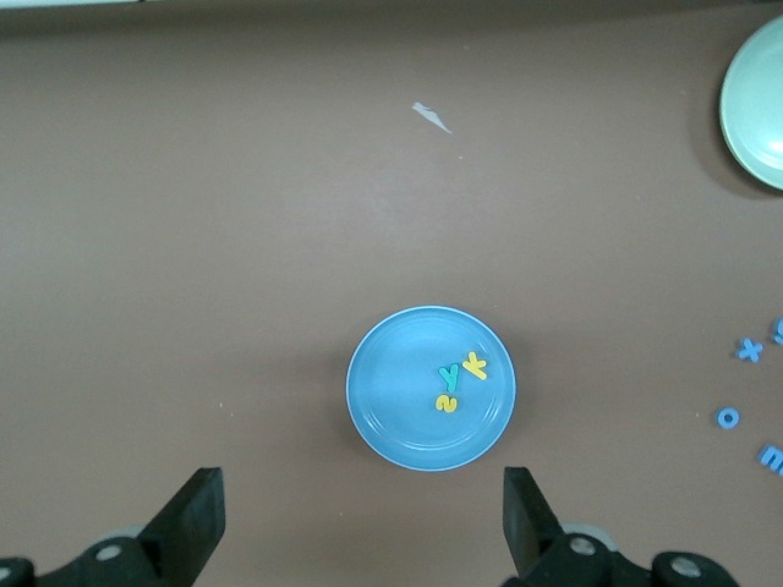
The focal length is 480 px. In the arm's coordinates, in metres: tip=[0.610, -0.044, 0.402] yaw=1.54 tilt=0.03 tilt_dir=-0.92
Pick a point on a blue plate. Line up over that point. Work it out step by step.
Blue plate: pixel (392, 391)
Going straight down, the gripper lands at: (394, 317)
Gap right in the picture: about -0.004 m
Gap up in the picture: about -0.092 m
Picture right, in the arm's axes = (cos(yaw), sin(yaw)) = (cos(1.54), sin(1.54)) = (0.031, 1.000)
Picture up, in the arm's axes = (-sin(yaw), cos(yaw)) = (-1.000, 0.031)
Move = gap right * picture right + gap up * picture up = -0.004 * (0.031, 1.000) + (-0.092) * (-1.000, 0.031) = (0.092, -0.007) m
Goal = tip + move = (0.610, -0.044) + (0.092, -0.007) = (0.702, -0.051) m
Length of the move = sqrt(0.092^2 + (-0.007)^2) = 0.092 m
Lined up already (within 0.02 m)? 0.092 >= 0.02, so no
